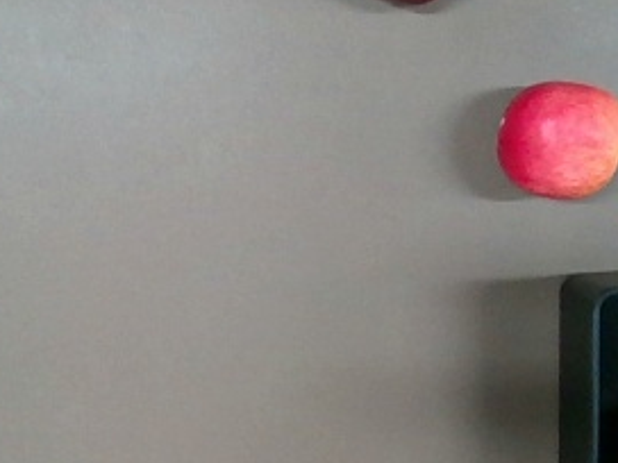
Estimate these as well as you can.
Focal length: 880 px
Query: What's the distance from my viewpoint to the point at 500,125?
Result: 22.8 inches
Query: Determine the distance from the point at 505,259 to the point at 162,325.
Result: 9.8 inches
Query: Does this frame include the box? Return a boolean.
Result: True
